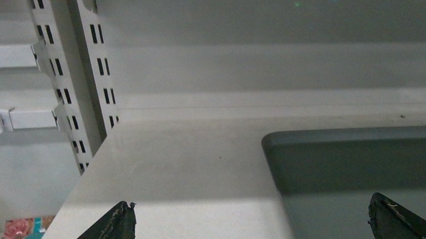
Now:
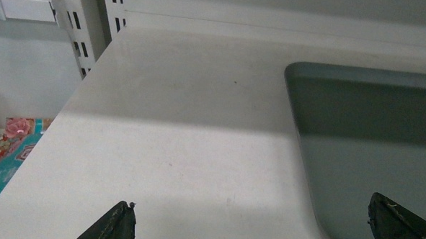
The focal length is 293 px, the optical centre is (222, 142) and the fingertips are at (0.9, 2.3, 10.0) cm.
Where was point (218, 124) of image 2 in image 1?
[208, 197]
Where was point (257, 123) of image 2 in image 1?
[243, 191]
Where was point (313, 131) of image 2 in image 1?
[293, 191]
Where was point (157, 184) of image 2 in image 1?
out of view
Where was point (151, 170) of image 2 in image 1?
out of view
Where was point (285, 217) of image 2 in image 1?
out of view
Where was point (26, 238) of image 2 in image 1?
out of view
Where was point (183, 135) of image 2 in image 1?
[177, 212]
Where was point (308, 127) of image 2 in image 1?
[288, 188]
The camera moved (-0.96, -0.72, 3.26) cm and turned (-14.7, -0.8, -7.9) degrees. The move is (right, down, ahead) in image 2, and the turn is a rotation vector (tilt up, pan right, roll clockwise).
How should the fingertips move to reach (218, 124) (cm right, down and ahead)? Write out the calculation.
Match in image 1: (208, 197)
Lens distortion: small
With the camera's turn undone = (208, 197) rotated by (14.7, 0.8, 7.9) degrees = (210, 119)
Disparity in x = 210 − 218 = -8 px, too small to triangulate
Depth by eye ≈ 29.7 cm
Right of the camera = (x − centre x) × depth / focal length = (218 − 222) × 29.7 / 293 = -0.4 cm
Down from the camera = (y − centre y) × depth / focal length = (124 − 142) × 29.7 / 293 = -1.8 cm
From the fingertips = (right, down, depth) − fingertips = (-0.4, -1.8, 29.7) − (0.9, 2.3, 10.0) = (-1.3, -4.1, 19.7) cm
Between the fingers? no
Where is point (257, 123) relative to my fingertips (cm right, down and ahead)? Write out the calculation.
Match in image 1: (243, 191)
Lens distortion: small
With the camera's turn undone = (243, 191) rotated by (14.7, 0.8, 7.9) degrees = (245, 118)
Disparity in x = 245 − 257 = -12 px
Pixels from centre = 245 − 222 = 23 px
Depth = (focal length × move right − pixels from centre × move ahead) / disparity = (293 × (-0.96) − 23 × 3.26) / (-12) = (-281.28 − 74.98) / (-12) = -356.26 / (-12) = 29.7 cm
Right of the camera = (x − centre x) × depth / focal length = (257 − 222) × 29.7 / 293 = 3.5 cm
Down from the camera = (y − centre y) × depth / focal length = (123 − 142) × 29.7 / 293 = -1.9 cm
From the fingertips = (right, down, depth) − fingertips = (3.5, -1.9, 29.7) − (0.9, 2.3, 10.0) = (2.6, -4.2, 19.7) cm
Between the fingers? no
